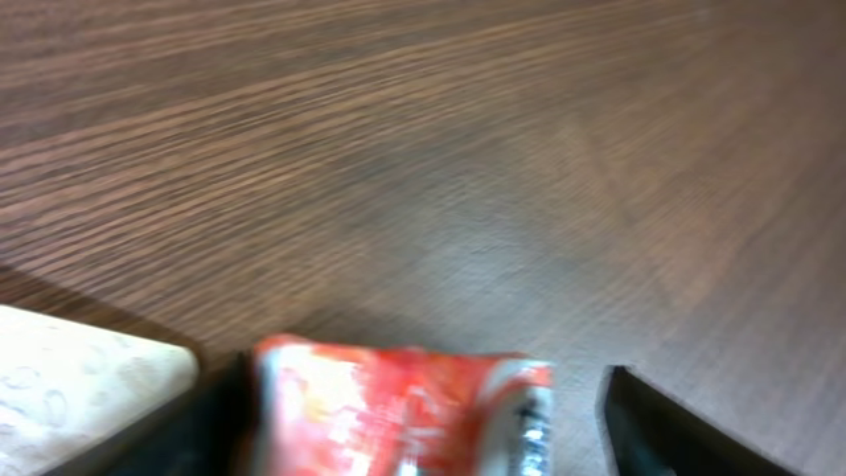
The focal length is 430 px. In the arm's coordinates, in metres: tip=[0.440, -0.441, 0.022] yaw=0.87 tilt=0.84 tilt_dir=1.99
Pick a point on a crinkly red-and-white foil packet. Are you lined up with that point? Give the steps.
Crinkly red-and-white foil packet: pixel (395, 405)
Going straight down, the gripper lands at: (419, 390)
Error right in the image ≈ -0.006 m
Error up in the image ≈ -0.002 m
Image right, in the arm's axes = (cos(yaw), sin(yaw)) = (cos(0.87), sin(0.87)) = (0.645, 0.764)
Image up, in the arm's axes = (-sin(yaw), cos(yaw)) = (-0.764, 0.645)
Move = error right × image right + error up × image up = -0.006 × (0.645, 0.764) + (-0.002) × (-0.764, 0.645) = (-0.002, -0.006) m
Goal = tip + move = (0.440, -0.441) + (-0.002, -0.006) = (0.438, -0.447) m
Length of the move = √((-0.002)² + (-0.006)²) = 0.006 m
Lined up (within 0.02 m)? 0.006 < 0.02, so yes
